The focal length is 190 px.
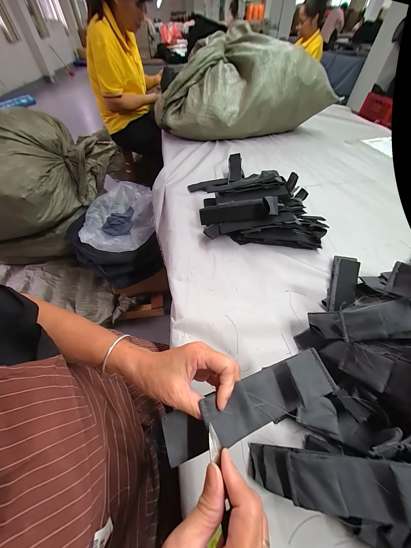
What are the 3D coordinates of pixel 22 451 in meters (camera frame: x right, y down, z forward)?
(-0.134, 0.131, 0.141)

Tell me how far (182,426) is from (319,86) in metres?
1.246

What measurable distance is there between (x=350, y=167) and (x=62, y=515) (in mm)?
1107

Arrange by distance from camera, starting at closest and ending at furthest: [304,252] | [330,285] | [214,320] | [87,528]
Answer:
[87,528], [214,320], [330,285], [304,252]

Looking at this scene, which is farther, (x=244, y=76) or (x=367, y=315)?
(x=244, y=76)

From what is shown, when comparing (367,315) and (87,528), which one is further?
(367,315)

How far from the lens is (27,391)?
0.163m

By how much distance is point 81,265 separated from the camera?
1.272 meters

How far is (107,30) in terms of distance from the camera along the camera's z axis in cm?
90.8

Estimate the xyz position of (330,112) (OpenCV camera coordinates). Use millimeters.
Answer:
(673, -873, 1039)

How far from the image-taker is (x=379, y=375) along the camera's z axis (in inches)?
10.01

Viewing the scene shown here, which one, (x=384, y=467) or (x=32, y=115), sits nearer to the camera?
(x=384, y=467)

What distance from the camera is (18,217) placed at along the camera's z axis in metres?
0.799

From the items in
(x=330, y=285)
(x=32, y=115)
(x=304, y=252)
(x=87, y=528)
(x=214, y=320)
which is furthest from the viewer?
(x=32, y=115)

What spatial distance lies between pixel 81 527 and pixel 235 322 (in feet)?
0.960

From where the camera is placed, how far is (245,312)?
39.2 cm

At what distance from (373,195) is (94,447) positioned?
91.6 centimetres

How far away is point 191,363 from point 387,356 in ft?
0.860

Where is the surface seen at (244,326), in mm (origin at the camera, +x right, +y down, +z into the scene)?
(76, 101, 374)

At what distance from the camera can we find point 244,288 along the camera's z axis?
1.400 ft

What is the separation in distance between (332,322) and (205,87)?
3.323ft

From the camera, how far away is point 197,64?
2.671ft

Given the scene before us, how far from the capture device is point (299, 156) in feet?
2.655
